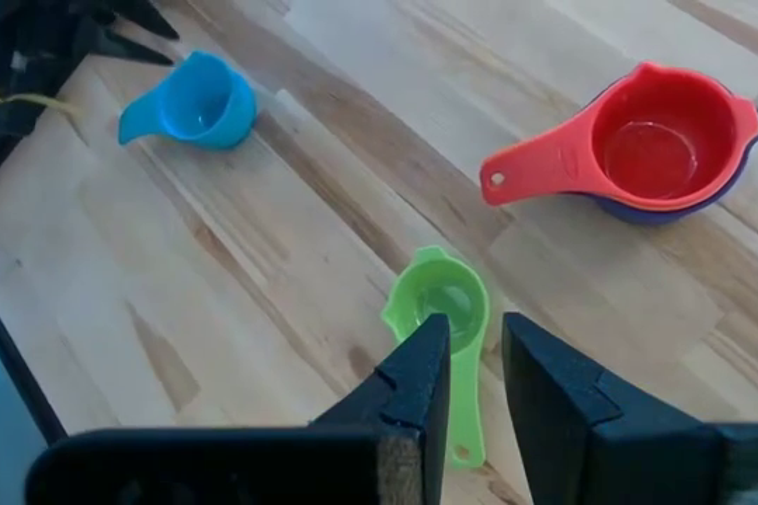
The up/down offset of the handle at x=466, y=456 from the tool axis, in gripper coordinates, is 7 in down.
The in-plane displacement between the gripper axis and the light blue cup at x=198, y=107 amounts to 9 in to the left and 1 in up.
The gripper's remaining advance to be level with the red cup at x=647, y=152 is 8 in.
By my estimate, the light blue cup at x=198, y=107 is 15 in from the camera.
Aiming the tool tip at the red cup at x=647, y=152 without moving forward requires 5 in to the right and 1 in up.
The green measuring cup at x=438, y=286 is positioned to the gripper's left.
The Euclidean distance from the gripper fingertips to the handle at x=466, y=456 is 8 in.
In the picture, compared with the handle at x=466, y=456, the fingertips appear higher.
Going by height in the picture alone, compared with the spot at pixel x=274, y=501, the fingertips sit higher.
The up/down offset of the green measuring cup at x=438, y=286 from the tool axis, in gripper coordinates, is 3 in down.
